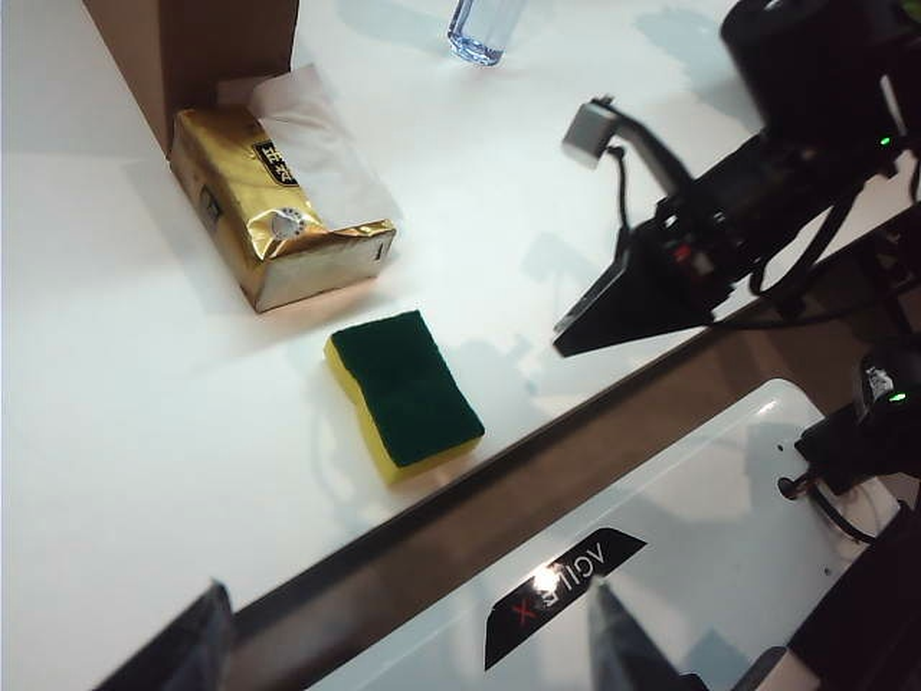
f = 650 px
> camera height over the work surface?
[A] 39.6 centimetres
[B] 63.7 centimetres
A
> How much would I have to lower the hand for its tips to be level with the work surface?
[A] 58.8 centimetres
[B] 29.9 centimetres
B
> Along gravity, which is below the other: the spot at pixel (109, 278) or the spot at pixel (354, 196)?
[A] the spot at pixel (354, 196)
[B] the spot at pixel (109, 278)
B
